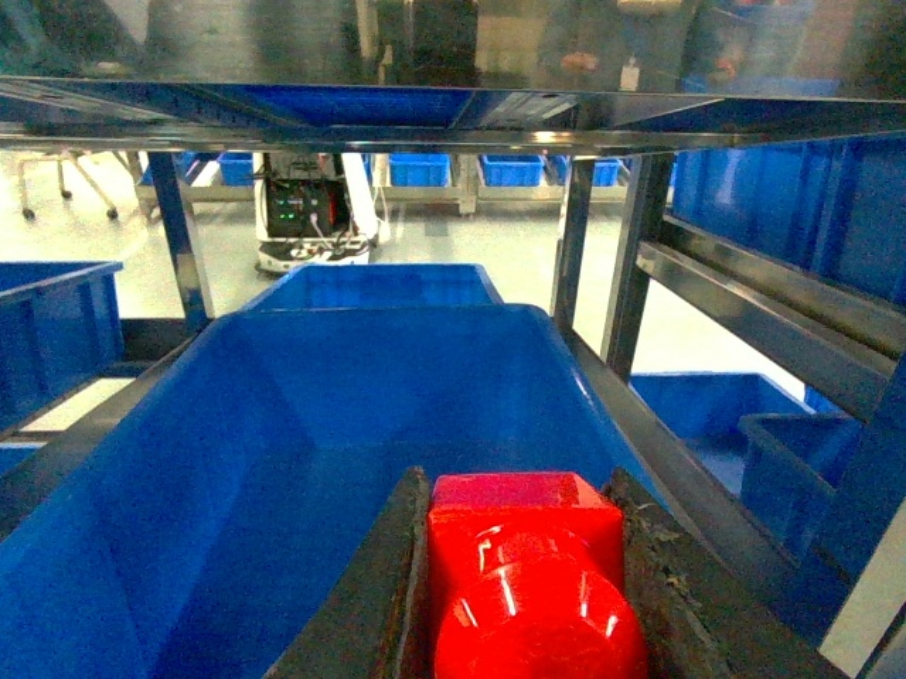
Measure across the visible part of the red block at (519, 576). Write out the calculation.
Physical size: about 2.9 cm
Opposite edges: (430, 578), (624, 574)
Size in the image = sqrt((624 - 430)^2 + (578 - 574)^2) = 194 px
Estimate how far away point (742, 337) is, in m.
0.673
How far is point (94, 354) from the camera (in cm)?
96.6
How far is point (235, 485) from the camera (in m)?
0.550
